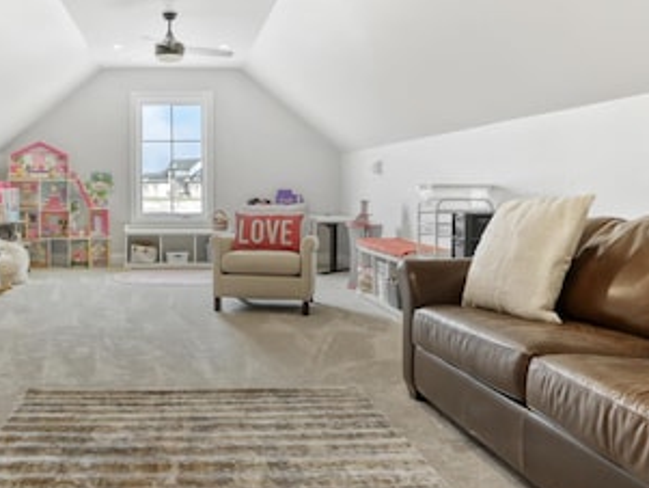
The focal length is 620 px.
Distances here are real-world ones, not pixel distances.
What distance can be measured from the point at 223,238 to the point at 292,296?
0.72m

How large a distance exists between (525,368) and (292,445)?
33.4 inches

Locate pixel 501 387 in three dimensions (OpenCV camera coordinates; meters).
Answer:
(0.56, 0.48, 2.32)

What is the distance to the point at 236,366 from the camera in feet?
11.3

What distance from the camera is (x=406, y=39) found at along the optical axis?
14.1 ft

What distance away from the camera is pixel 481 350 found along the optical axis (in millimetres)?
2448

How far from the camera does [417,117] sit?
548cm

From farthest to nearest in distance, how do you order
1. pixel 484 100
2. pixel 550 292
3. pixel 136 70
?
pixel 136 70
pixel 484 100
pixel 550 292

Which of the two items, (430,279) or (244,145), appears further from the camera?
(244,145)

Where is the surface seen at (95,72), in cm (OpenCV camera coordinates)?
(-293, -221, 751)

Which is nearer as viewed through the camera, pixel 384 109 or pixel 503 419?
pixel 503 419

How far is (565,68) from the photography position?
3576mm

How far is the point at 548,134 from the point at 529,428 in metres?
2.41

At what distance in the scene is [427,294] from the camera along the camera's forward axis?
10.1 feet

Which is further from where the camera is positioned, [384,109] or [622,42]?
[384,109]

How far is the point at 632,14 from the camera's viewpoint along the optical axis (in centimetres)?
292

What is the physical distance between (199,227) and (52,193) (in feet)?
6.34

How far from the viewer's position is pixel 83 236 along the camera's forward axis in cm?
734

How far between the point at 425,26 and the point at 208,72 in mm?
4549

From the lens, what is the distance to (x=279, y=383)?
317cm

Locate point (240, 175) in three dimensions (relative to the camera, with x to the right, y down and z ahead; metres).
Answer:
(-1.13, -0.90, 8.15)

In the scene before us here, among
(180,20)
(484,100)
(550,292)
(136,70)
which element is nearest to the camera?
(550,292)

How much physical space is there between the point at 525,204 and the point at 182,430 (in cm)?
181
